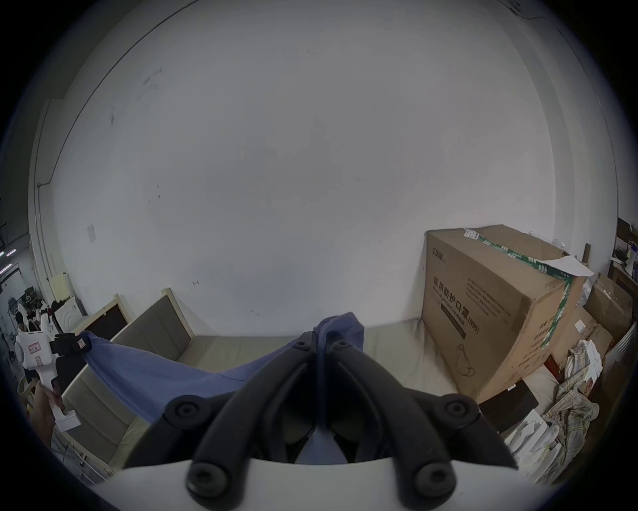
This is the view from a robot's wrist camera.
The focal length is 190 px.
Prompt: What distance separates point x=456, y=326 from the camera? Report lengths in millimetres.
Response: It's roughly 568 mm from the lens.

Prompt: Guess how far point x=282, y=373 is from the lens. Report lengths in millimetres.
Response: Somewhere near 68 mm.

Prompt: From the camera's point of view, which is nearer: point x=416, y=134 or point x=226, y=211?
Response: Point x=416, y=134, I think.

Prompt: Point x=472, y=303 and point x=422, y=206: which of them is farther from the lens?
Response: Point x=422, y=206 lies farther out.

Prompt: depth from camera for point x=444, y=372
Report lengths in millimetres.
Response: Close to 571 mm.

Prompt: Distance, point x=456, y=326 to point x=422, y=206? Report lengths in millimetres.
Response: Approximately 527 mm.

